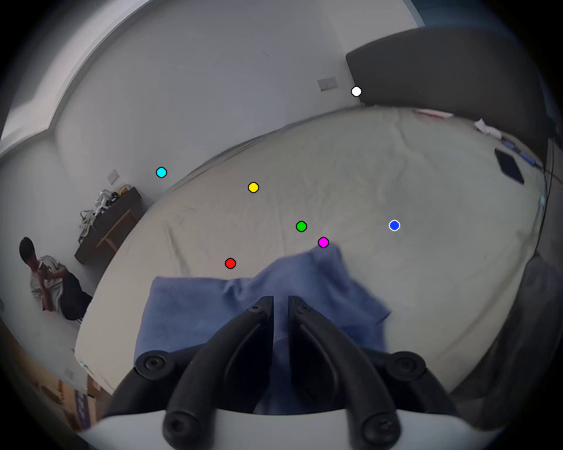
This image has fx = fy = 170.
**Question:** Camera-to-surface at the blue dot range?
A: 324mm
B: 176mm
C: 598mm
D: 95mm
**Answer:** B

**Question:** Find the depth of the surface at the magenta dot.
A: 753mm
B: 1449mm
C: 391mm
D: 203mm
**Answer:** D

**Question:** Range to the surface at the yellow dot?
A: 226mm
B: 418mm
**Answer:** B

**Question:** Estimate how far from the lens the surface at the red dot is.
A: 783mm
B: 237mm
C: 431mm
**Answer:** B

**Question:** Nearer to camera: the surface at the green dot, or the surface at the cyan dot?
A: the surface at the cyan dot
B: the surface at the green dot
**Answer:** B

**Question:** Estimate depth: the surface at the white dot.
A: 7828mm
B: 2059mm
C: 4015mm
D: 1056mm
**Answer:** D

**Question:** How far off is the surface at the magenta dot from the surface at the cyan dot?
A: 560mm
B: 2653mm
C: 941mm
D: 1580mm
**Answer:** D

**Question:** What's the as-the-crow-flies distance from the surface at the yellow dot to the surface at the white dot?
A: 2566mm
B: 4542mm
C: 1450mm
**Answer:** C

